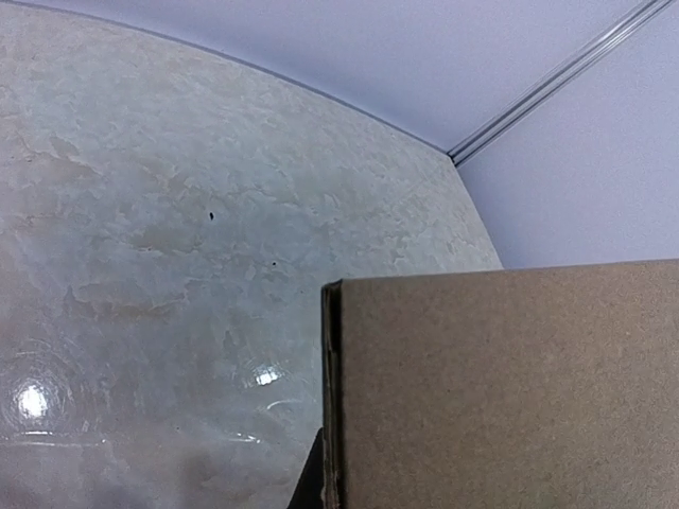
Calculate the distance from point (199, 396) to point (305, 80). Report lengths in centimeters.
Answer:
47.0 centimeters
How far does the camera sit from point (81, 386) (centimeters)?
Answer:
16.5 centimeters
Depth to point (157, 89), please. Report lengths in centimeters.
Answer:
30.8 centimeters
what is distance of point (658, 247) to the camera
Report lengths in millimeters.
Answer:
477 millimeters
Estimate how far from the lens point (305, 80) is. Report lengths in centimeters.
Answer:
52.2 centimeters
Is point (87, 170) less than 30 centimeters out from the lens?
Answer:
Yes
